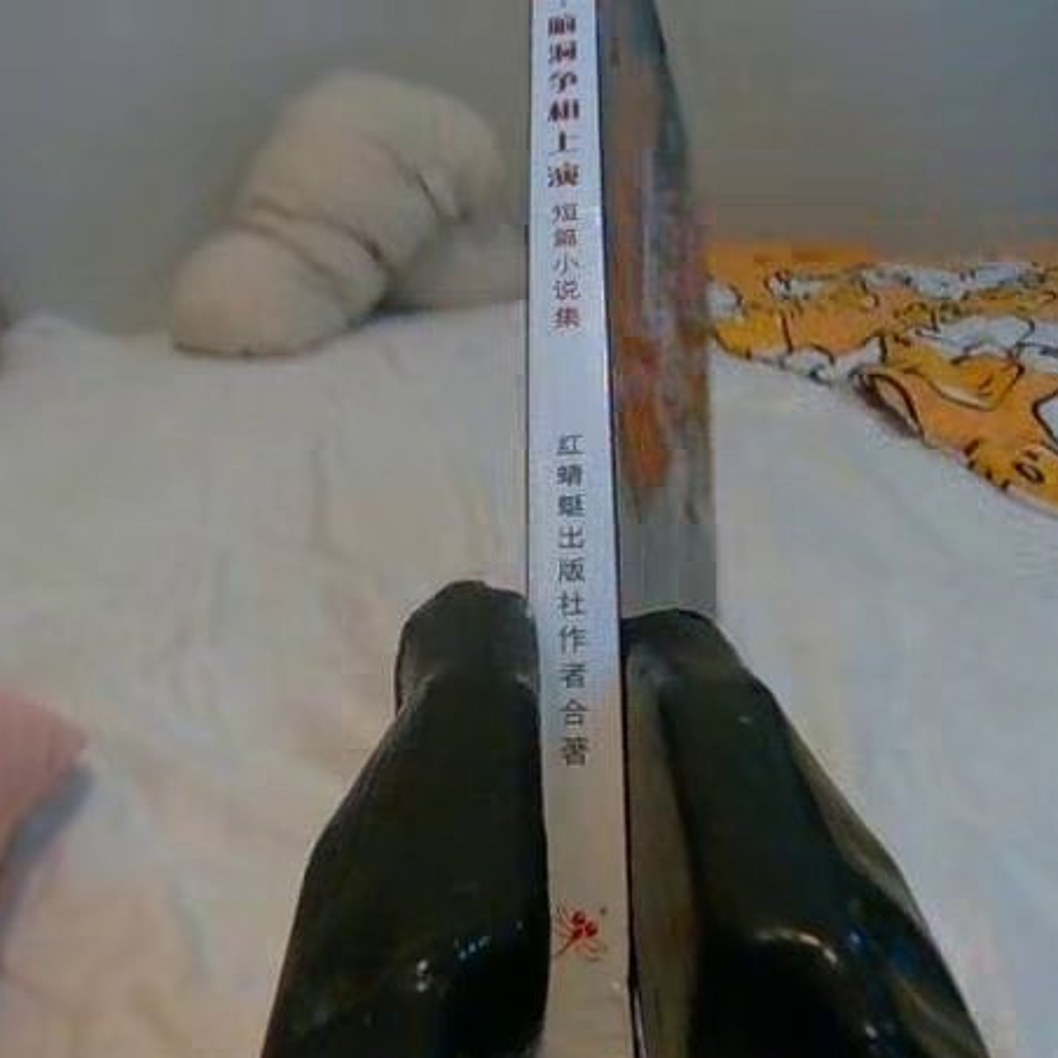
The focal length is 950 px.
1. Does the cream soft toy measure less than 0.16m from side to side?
No.
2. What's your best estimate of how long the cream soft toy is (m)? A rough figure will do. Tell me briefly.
End to end, the cream soft toy spans about 0.34m.
